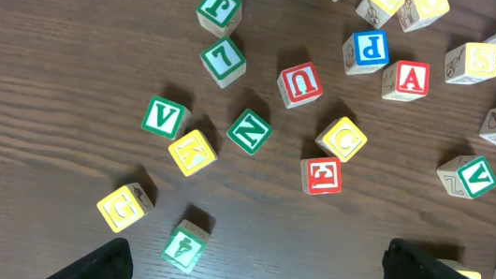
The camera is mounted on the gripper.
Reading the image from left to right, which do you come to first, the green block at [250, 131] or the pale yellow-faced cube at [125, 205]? The pale yellow-faced cube
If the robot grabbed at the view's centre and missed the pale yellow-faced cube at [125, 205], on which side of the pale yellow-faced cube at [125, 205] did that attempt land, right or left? Right
